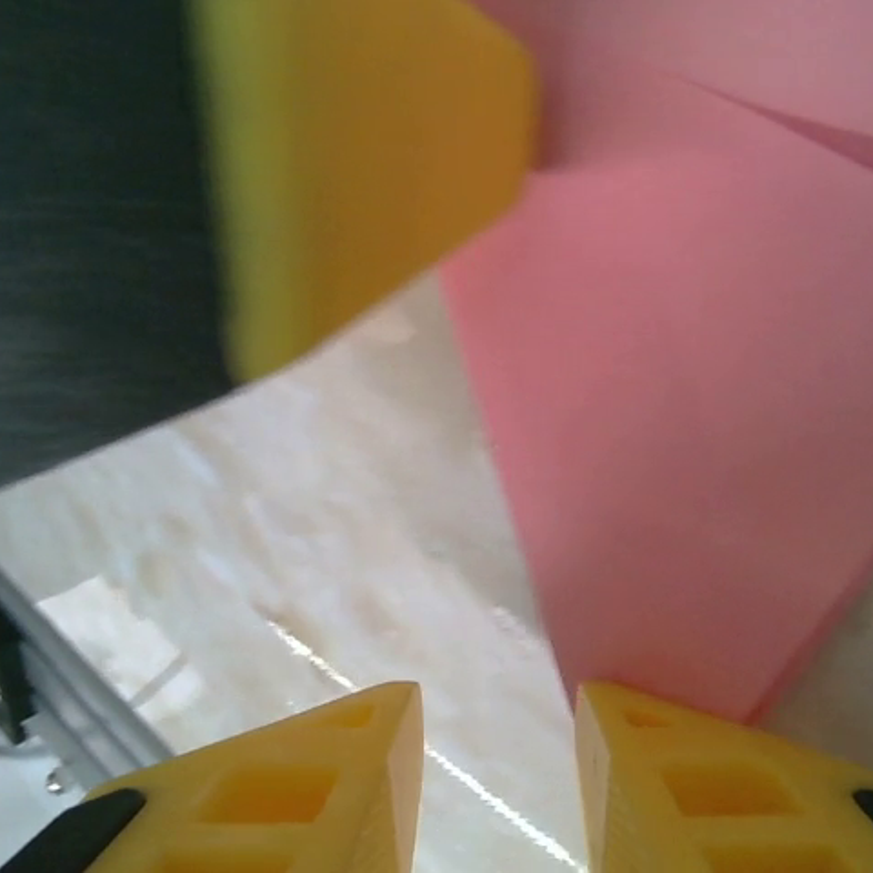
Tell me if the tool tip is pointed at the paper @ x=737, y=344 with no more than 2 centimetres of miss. No
